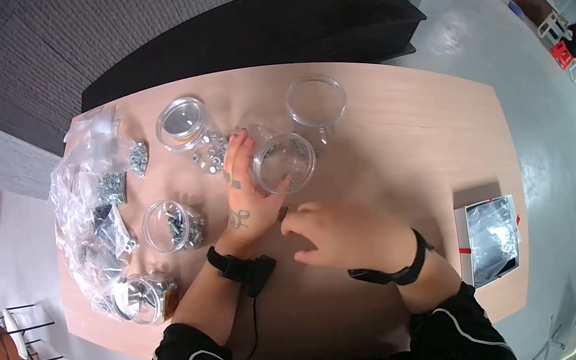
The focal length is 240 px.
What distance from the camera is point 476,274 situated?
14.14 inches

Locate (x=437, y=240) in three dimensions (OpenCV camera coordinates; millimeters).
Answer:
(301, 115, 397)

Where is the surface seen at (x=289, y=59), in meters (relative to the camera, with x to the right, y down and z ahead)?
(0.006, -0.563, 1.013)

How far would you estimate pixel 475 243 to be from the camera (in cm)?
37.1

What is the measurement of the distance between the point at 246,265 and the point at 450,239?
40.2cm

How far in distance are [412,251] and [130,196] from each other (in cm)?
52.7

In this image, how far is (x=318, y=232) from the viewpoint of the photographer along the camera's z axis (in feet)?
0.851

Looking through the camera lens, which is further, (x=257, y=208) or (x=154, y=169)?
(x=154, y=169)

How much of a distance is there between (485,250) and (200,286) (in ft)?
1.870

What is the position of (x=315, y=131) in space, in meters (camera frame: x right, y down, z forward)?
(0.053, -0.094, 0.450)

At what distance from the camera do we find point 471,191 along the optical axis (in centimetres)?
41.5

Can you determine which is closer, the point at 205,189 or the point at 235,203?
the point at 235,203

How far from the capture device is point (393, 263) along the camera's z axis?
9.00 inches

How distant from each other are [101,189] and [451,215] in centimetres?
76.6

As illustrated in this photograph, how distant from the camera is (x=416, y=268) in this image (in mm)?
235

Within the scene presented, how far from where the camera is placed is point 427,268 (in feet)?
0.937

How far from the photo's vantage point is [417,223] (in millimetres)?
411

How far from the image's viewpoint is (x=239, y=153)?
12.02 inches

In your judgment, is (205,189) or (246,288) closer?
(246,288)

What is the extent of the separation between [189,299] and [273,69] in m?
0.484

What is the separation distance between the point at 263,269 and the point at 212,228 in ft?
0.419
